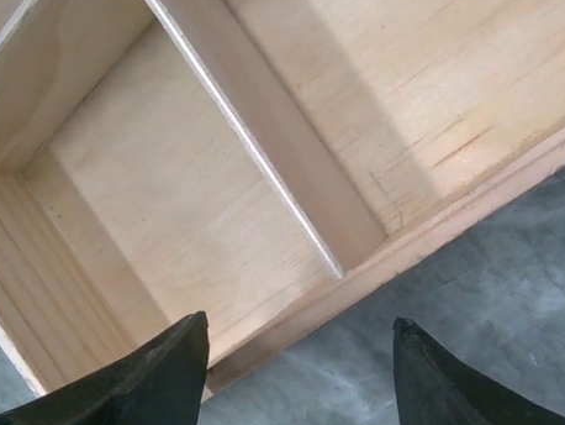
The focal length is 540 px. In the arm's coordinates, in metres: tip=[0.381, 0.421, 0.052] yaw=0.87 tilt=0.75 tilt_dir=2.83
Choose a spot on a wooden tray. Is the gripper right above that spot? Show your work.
Wooden tray: pixel (169, 140)
Where the gripper would land: (298, 325)
Error right in the image ≈ -0.060 m
Error up in the image ≈ 0.053 m
Image right, in the arm's axes = (cos(yaw), sin(yaw)) = (cos(0.87), sin(0.87)) = (0.645, 0.764)
Image up, in the arm's axes = (-sin(yaw), cos(yaw)) = (-0.764, 0.645)
Move = error right × image right + error up × image up = -0.060 × (0.645, 0.764) + 0.053 × (-0.764, 0.645) = (-0.079, -0.012) m
New position = tip + move = (0.381, 0.421) + (-0.079, -0.012) = (0.302, 0.409) m
Distance to move = √((-0.079)² + (-0.012)²) = 0.080 m
Lined up (within 0.02 m)? 0.080 ≥ 0.02, so no
